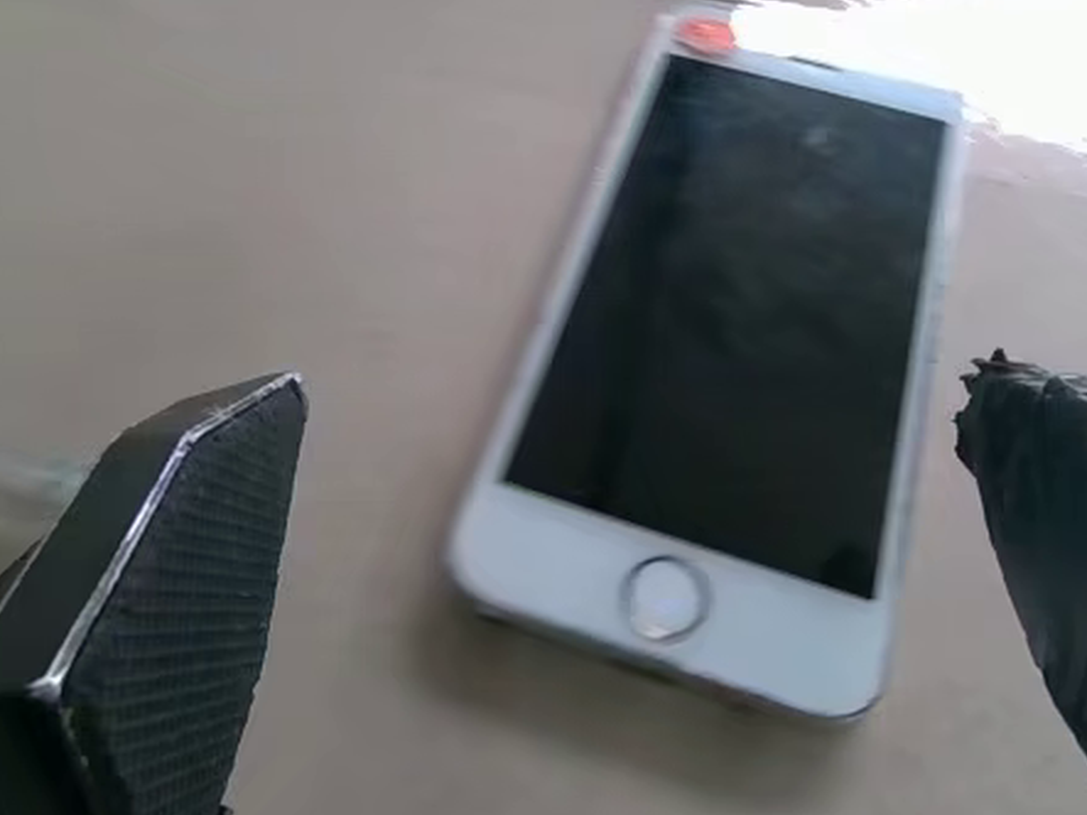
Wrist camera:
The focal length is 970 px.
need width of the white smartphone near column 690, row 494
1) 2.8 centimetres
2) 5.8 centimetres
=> 2
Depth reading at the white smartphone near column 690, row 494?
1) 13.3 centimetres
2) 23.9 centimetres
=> 1
